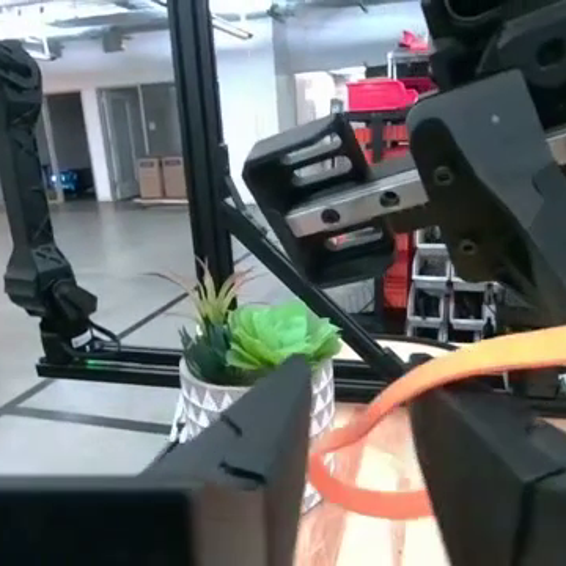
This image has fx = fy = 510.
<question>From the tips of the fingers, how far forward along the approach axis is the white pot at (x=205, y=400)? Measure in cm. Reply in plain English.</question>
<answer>Projected onto the approach axis, the distance from the fingertips to the white pot at (x=205, y=400) comes to 23.6 centimetres.</answer>
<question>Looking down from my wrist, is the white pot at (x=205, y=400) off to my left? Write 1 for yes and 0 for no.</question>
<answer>1</answer>
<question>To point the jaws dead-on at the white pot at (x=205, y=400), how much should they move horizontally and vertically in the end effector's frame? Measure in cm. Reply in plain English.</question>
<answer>To center the white pot at (x=205, y=400) on the tool axis, the gripper moves 8.9 centimetres to the left and 16.1 centimetres down.</answer>
